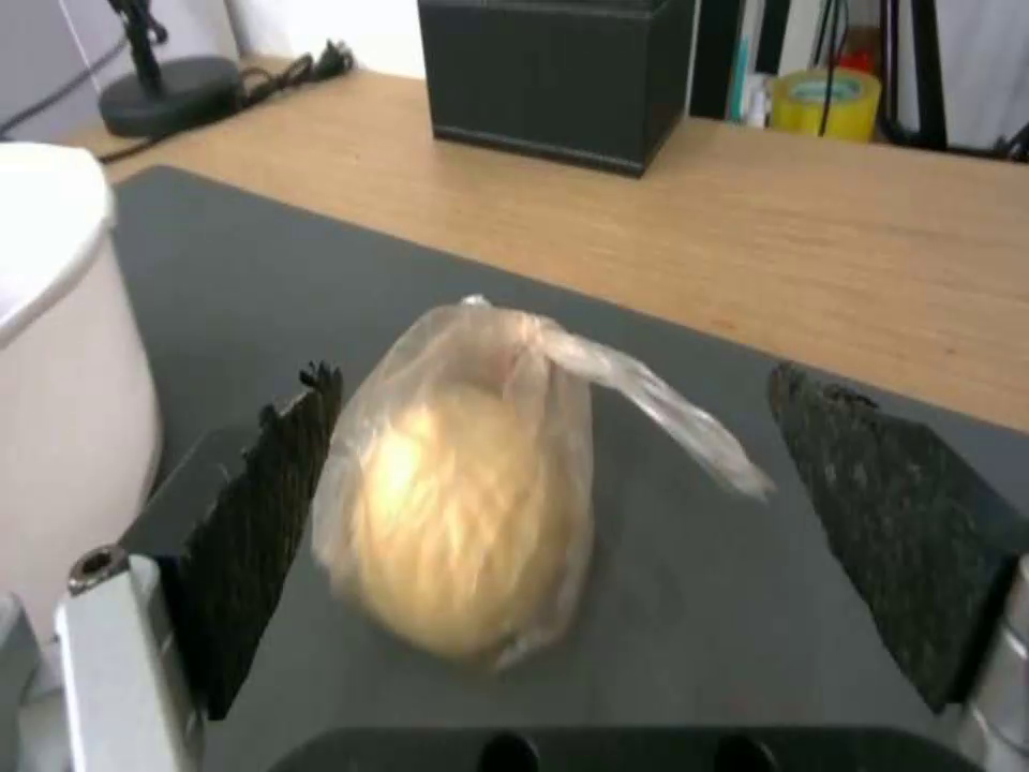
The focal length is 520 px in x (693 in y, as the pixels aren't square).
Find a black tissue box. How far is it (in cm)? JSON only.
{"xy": [577, 82], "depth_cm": 39.7}
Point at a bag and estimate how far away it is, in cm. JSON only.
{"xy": [451, 513], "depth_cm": 16.1}
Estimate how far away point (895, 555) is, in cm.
9.0
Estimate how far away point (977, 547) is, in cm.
7.5
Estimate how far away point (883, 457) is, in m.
0.092
